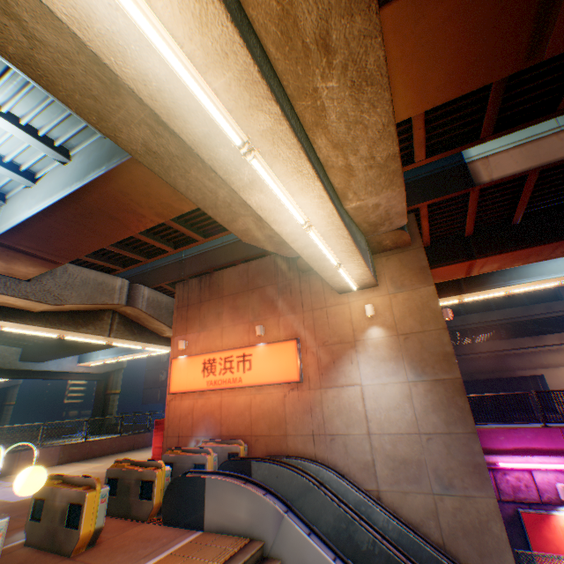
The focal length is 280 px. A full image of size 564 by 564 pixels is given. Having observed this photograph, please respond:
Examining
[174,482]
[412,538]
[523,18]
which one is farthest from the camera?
[412,538]

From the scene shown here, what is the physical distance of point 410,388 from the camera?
9055mm

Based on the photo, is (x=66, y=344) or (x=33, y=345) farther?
(x=33, y=345)

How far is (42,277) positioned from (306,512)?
517 inches

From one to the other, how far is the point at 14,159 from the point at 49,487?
28.1 ft

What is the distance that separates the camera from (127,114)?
14.5 feet

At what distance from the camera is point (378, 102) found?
14.8ft

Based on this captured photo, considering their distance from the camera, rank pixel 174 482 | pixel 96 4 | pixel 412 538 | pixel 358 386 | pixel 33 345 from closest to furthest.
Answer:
pixel 96 4 < pixel 174 482 < pixel 412 538 < pixel 358 386 < pixel 33 345

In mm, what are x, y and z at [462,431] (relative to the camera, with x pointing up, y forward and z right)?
(-4308, 8133, 5197)

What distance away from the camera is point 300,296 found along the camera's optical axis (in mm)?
11883

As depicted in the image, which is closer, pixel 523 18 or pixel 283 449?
pixel 523 18

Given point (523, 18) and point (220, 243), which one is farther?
point (220, 243)

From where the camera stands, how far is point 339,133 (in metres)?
4.99

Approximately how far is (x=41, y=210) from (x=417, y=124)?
33.9 feet

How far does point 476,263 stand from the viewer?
42.0ft

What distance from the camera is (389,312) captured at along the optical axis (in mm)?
10062

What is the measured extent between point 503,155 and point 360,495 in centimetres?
1230

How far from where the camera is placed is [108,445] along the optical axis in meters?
17.7

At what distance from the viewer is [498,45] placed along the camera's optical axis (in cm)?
461

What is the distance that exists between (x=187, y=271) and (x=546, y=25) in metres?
15.1

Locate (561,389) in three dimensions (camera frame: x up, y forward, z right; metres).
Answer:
(-4.19, 10.95, 10.87)

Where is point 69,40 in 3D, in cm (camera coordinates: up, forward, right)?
(299, 350, -264)

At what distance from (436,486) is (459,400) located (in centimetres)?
247
